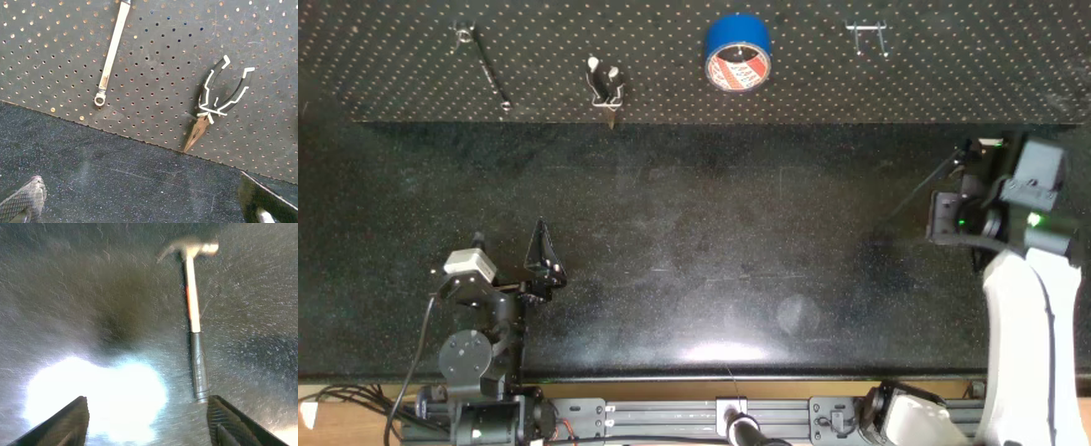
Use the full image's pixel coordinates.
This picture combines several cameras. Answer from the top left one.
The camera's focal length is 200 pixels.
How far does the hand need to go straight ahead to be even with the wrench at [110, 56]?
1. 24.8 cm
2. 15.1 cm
1
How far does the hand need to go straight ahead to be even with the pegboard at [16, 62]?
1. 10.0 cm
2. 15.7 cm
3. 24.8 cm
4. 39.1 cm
3
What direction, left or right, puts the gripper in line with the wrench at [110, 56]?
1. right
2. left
2
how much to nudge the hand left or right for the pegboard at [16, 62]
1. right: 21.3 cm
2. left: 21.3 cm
2
